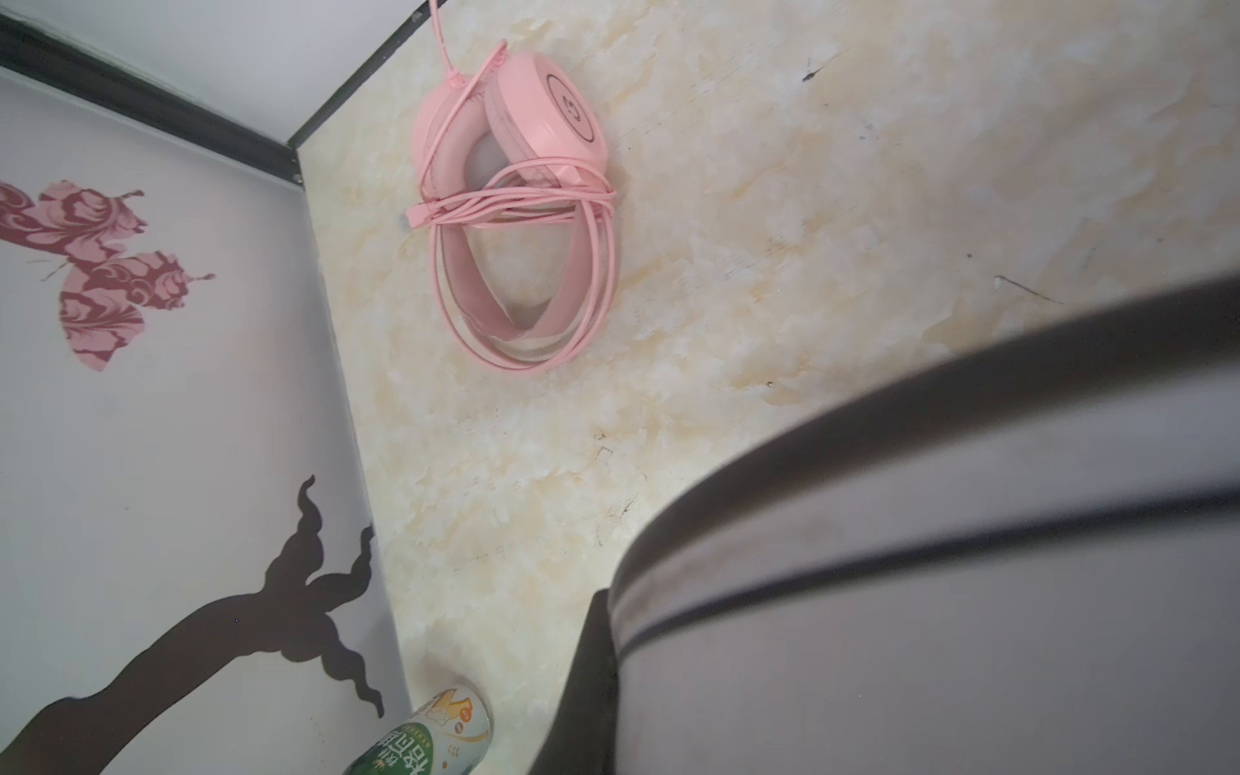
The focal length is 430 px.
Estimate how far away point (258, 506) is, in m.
0.444
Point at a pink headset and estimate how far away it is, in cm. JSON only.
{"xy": [523, 103], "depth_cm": 28.9}
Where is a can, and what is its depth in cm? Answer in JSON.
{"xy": [441, 744], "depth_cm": 34.5}
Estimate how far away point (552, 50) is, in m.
0.401
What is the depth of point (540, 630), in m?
0.377
